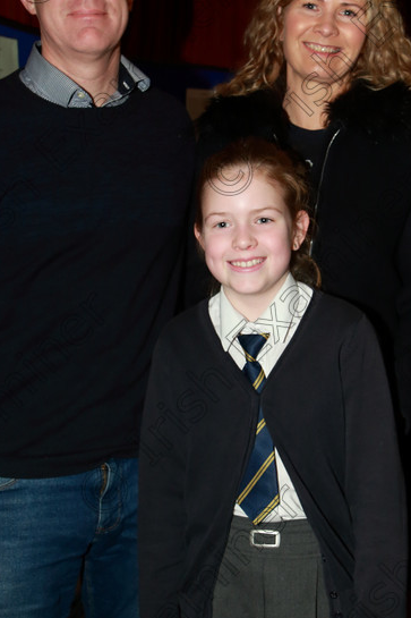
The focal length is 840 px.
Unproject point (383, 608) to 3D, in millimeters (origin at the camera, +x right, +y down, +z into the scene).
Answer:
(261, 438, 1251)

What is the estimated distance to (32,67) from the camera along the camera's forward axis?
1.48 meters

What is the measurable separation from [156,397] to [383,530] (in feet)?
1.33

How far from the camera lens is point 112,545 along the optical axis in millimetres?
1576

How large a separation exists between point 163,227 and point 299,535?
579 millimetres

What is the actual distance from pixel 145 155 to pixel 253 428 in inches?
21.2

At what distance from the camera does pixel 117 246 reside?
1.46 meters

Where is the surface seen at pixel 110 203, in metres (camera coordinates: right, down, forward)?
(-0.16, -0.18, 1.45)

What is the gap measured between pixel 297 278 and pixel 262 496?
0.39 meters

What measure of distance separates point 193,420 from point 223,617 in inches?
12.1

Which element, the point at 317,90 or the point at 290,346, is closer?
the point at 290,346

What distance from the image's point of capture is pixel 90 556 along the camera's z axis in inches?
63.4

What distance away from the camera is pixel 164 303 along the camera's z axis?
62.5 inches

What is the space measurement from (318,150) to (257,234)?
313 mm

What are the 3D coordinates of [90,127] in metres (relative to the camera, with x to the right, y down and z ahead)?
(-0.20, -0.32, 1.47)

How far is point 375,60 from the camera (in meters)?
1.61

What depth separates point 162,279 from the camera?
5.08ft

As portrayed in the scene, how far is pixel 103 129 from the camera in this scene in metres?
1.49

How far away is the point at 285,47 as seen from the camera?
1.61 metres

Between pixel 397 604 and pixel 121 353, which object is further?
pixel 121 353
